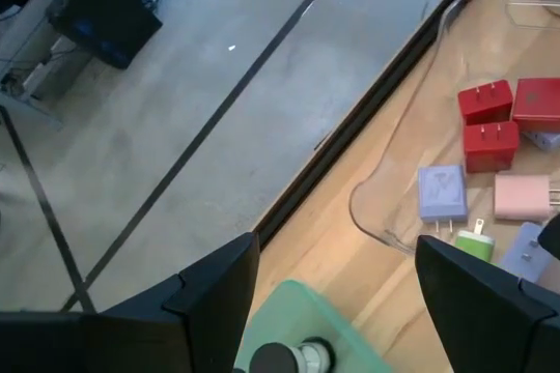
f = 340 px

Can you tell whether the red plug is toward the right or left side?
right

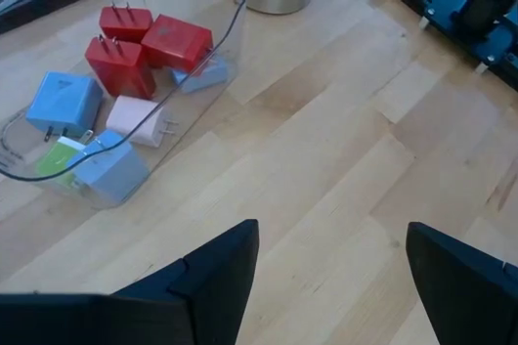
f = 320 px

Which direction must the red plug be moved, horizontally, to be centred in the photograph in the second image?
right

